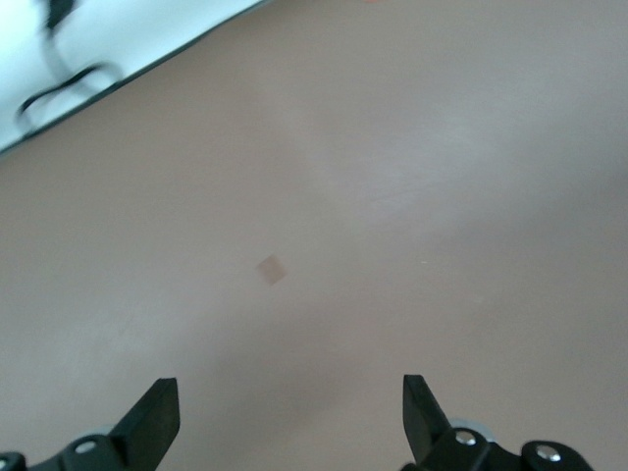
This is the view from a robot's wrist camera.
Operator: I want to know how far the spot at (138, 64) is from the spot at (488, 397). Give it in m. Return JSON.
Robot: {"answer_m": 0.568}
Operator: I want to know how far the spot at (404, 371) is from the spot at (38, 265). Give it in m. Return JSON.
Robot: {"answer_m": 0.463}
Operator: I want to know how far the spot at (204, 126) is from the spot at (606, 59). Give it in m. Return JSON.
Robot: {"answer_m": 0.483}
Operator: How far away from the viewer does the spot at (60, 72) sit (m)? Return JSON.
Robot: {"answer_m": 0.399}
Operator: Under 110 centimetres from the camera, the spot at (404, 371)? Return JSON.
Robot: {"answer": true}
